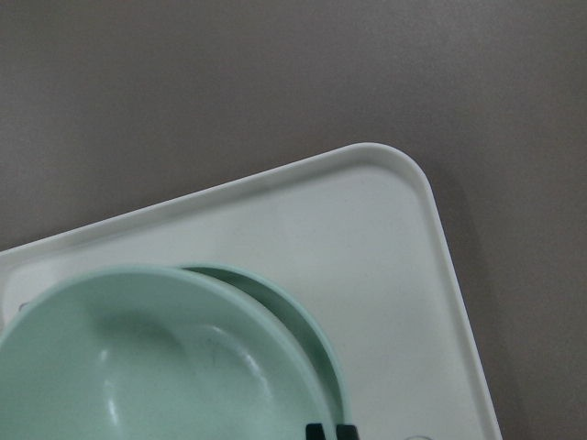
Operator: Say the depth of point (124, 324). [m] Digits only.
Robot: 0.210
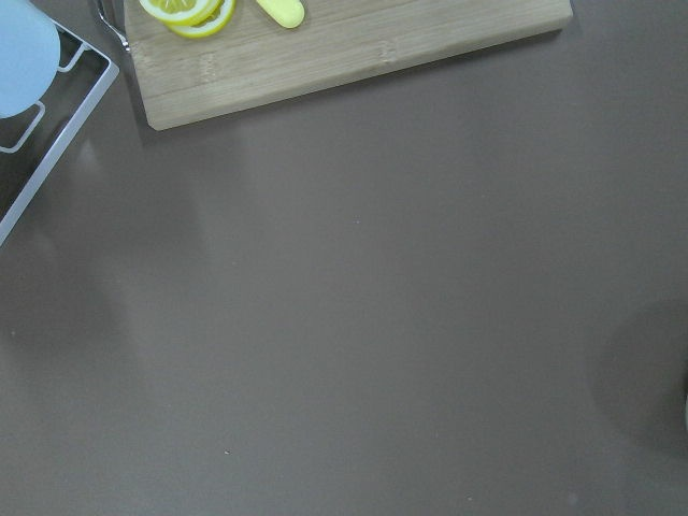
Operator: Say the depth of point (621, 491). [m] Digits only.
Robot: 0.377
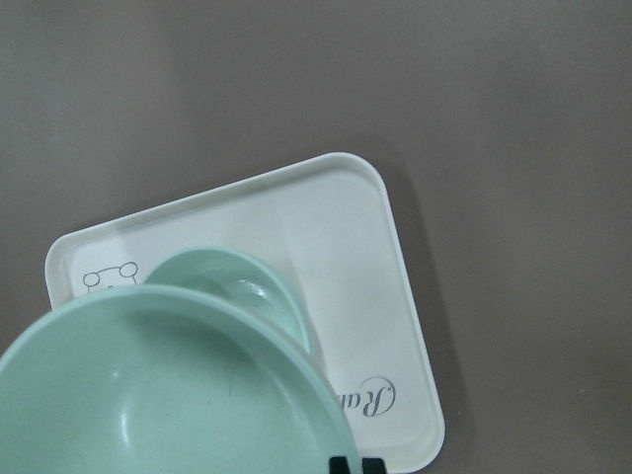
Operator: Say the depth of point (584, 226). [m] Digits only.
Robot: 0.272
